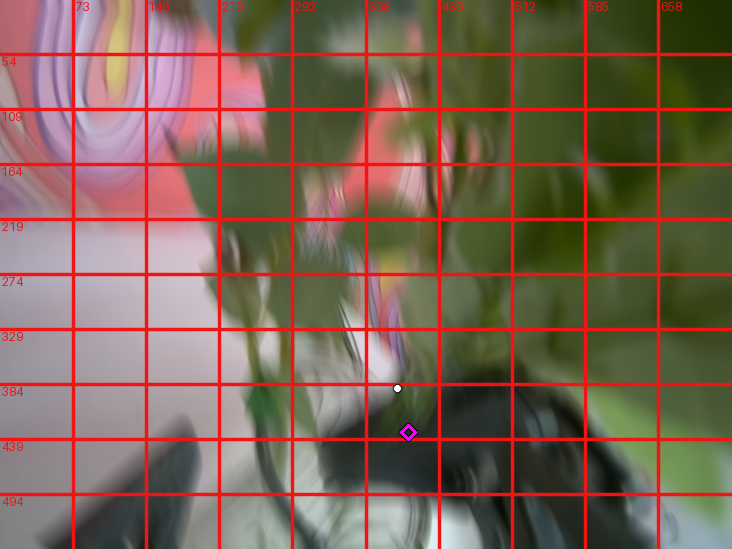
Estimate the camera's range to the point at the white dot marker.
13.3 centimeters
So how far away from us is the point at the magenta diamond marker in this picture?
12.5 centimeters
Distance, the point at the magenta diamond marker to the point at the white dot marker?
1.6 centimeters
